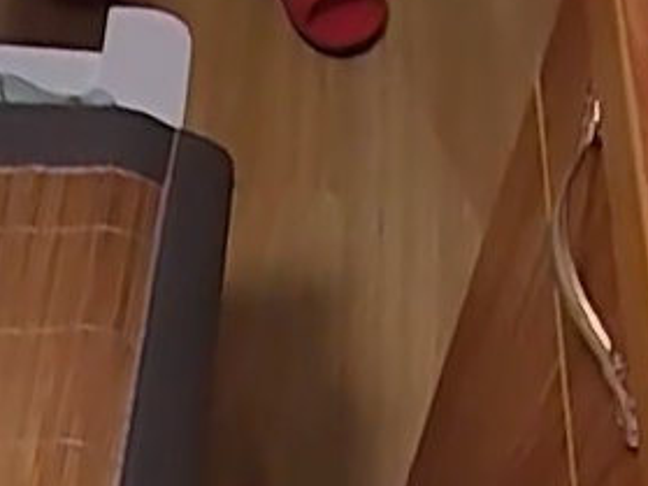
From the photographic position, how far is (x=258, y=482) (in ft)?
3.313

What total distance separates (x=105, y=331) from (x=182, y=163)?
11.9 cm

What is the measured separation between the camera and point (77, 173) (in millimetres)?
673

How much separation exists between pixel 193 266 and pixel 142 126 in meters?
0.080

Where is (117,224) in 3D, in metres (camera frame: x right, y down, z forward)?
(-0.104, -0.009, 0.661)

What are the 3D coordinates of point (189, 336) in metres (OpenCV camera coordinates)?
(-0.075, 0.051, 0.725)

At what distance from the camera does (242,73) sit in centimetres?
117.4

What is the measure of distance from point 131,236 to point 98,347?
0.066 m

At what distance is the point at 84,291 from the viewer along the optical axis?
0.644 m

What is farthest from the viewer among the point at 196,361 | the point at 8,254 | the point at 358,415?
the point at 358,415

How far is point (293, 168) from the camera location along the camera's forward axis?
1181 millimetres

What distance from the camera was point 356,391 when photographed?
104.3 cm

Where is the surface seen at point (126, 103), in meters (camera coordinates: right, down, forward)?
(-0.108, -0.076, 0.718)

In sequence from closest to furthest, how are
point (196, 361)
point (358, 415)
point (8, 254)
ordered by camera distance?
point (8, 254), point (196, 361), point (358, 415)

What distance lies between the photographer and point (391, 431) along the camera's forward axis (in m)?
1.017

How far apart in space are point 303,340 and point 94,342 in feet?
1.385

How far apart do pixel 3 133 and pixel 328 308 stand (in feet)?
1.339

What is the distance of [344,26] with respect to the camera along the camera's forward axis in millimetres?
1302

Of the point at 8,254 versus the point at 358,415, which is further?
the point at 358,415

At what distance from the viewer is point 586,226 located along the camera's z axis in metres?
0.479

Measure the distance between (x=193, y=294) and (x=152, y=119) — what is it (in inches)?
3.82
